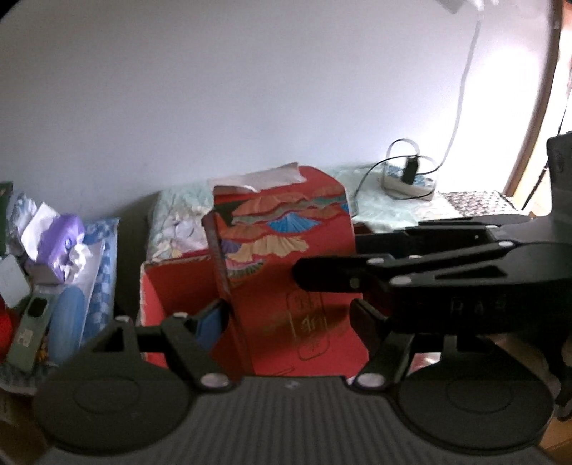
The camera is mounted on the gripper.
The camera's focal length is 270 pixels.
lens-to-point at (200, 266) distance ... 29.6 cm
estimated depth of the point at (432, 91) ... 68.2 cm
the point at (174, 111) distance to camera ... 51.3 cm
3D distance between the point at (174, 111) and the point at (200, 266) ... 41.9 cm
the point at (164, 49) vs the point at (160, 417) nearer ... The point at (160, 417)
